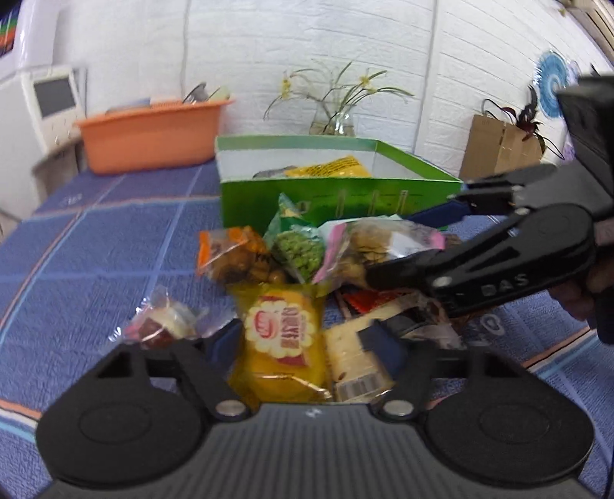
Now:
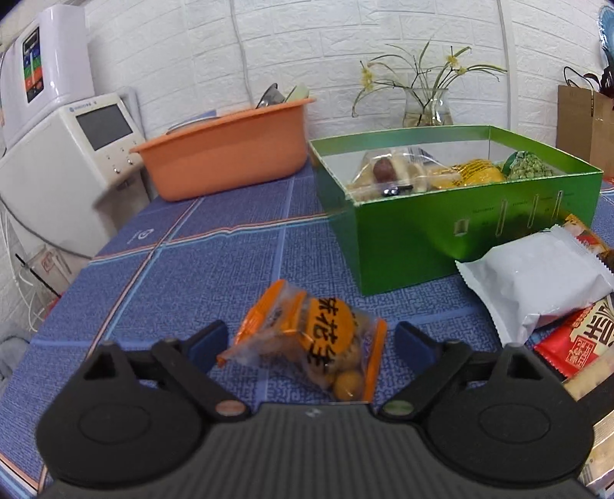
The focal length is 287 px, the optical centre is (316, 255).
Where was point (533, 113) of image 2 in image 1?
[442, 135]
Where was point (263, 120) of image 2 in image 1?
[186, 114]
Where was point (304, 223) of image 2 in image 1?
[199, 200]
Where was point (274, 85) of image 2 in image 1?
[203, 83]
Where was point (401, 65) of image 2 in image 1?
[320, 79]
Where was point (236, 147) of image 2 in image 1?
[159, 134]
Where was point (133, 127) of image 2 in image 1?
[77, 101]
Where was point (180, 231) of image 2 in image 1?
[104, 199]
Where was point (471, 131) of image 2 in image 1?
[359, 143]
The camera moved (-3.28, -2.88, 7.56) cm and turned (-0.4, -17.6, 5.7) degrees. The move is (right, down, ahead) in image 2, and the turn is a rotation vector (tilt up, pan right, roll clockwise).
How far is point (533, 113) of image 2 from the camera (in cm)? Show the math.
In image 1: (442, 135)
Lens distortion: too large to triangulate
Depth by eye ≈ 54.7 cm
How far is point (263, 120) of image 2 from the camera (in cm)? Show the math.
In image 1: (186, 114)
Lens distortion: too large to triangulate
Depth by eye ≈ 35.4 cm
